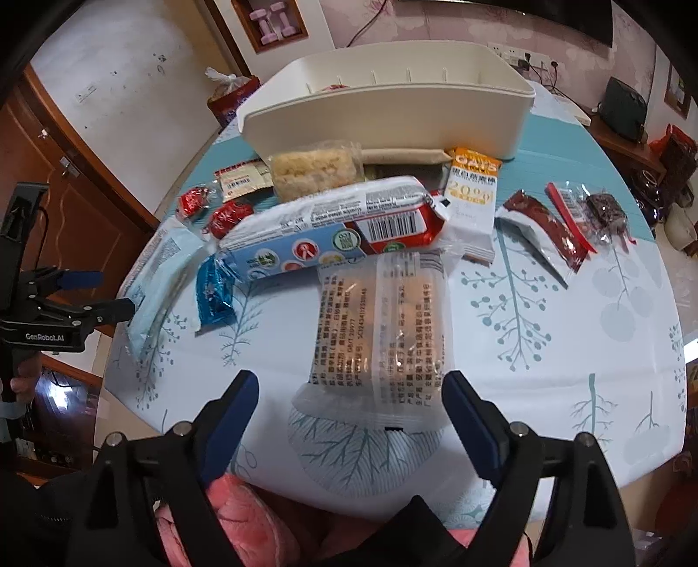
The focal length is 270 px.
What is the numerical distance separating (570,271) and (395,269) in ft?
0.466

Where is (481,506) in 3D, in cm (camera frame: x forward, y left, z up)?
(11.1, -8.0, -12.5)

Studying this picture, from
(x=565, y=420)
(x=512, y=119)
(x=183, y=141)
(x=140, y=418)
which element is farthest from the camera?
(x=183, y=141)

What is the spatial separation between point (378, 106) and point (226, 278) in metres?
0.202

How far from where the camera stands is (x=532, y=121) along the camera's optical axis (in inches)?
9.54

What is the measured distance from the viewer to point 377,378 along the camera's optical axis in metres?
0.134

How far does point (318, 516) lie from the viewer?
13.0 cm

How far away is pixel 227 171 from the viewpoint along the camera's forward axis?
281 millimetres

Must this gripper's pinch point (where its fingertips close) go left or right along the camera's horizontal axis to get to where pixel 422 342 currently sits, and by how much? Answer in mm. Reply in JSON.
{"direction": "right", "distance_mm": 36}

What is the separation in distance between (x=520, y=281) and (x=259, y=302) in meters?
0.205

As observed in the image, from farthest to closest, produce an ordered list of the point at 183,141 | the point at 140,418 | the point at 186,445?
the point at 183,141 > the point at 140,418 > the point at 186,445

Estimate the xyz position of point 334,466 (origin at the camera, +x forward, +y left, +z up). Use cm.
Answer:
(14.5, 0.9, -10.4)

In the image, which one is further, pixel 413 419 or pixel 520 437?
pixel 413 419

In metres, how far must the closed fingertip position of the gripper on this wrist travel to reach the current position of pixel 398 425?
0.051

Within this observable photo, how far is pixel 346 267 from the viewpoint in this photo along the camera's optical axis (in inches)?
6.77

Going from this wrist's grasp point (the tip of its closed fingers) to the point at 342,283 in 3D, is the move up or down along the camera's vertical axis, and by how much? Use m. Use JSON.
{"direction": "up", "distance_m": 0.047}

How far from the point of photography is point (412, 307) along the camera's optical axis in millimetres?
142

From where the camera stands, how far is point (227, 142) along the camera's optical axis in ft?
1.290

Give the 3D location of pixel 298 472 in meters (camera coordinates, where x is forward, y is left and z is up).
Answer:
(0.147, 0.034, -0.113)

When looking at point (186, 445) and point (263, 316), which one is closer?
point (186, 445)

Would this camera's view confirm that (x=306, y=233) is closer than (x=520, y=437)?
No

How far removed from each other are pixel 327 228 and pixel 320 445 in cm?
13.7

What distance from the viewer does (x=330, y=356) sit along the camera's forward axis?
5.75 inches

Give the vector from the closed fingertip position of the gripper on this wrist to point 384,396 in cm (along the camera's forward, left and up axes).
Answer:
(0.8, -1.8, -1.5)

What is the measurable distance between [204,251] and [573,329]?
1.146 ft

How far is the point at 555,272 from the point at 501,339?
76mm

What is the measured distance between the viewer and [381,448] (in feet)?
0.474
